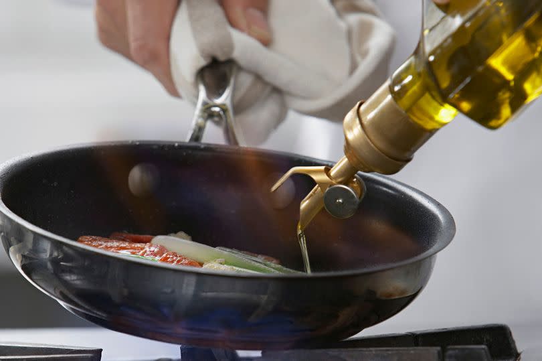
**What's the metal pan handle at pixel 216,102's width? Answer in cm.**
2.1 cm

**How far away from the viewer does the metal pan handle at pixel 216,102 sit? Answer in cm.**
65.4 cm

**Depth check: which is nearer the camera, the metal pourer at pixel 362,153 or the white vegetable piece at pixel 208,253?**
The metal pourer

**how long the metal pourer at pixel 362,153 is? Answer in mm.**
64 mm

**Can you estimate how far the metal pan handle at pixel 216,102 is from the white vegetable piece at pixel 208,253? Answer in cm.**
12.4 cm

